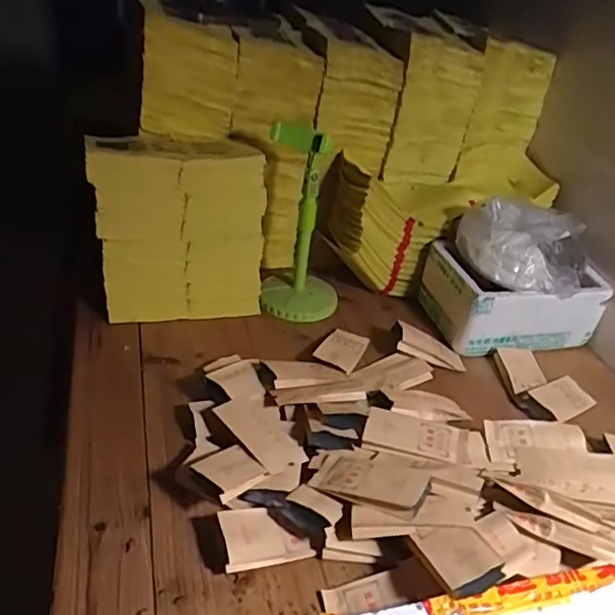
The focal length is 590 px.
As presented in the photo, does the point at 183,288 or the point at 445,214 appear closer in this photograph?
the point at 183,288

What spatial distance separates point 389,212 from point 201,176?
0.311 meters

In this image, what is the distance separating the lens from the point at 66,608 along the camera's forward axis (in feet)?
1.613

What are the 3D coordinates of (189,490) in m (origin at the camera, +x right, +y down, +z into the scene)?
(-0.121, 0.188, 0.602)

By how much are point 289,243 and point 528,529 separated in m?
0.626

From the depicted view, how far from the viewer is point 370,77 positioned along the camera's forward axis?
0.924 meters

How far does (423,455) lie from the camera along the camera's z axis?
0.627 metres

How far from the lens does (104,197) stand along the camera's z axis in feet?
2.397

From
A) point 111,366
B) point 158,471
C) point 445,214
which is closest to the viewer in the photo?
point 158,471

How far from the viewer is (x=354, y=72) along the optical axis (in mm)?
900

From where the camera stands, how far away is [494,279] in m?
0.845

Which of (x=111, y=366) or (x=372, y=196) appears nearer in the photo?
(x=111, y=366)

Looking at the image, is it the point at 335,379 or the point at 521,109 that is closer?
the point at 335,379

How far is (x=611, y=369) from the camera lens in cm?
88.7

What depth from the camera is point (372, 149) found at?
99.6 centimetres

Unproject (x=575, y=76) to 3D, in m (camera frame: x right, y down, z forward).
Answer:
(0.449, -0.386, 0.980)

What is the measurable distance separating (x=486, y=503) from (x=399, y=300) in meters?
0.460

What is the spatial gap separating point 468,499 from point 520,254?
15.73 inches

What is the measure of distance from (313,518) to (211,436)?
0.504 ft

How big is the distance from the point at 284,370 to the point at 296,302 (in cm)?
21.1

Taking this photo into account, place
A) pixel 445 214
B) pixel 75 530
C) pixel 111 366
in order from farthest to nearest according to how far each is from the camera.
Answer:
pixel 445 214
pixel 111 366
pixel 75 530

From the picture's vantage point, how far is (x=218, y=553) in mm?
545

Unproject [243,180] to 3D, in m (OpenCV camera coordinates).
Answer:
(-0.085, -0.168, 0.773)
